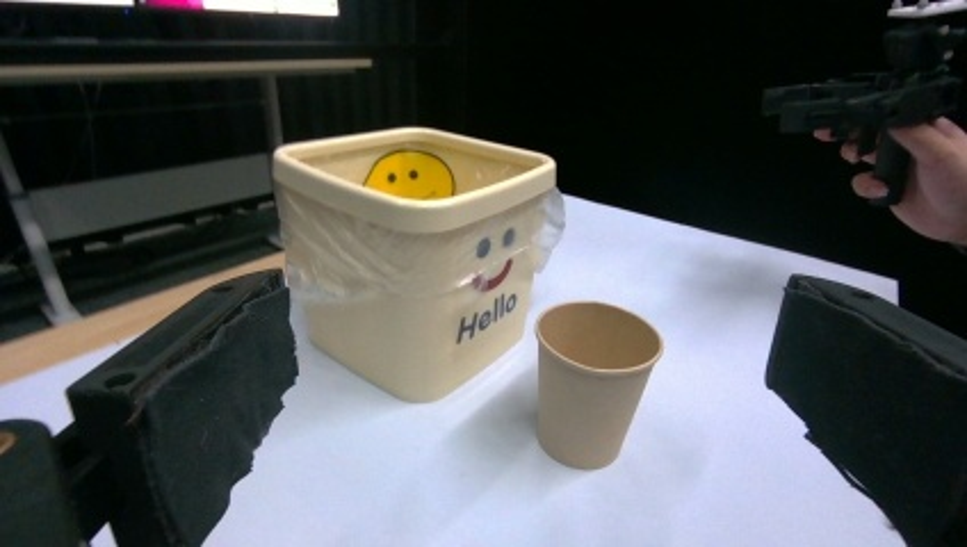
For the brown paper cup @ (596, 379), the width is 6 cm.
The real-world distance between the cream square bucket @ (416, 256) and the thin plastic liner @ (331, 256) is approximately 7 cm.
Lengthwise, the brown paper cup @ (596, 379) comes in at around 10 cm.
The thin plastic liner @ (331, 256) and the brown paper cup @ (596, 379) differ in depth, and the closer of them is the brown paper cup.
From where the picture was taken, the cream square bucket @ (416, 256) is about 28 cm away.
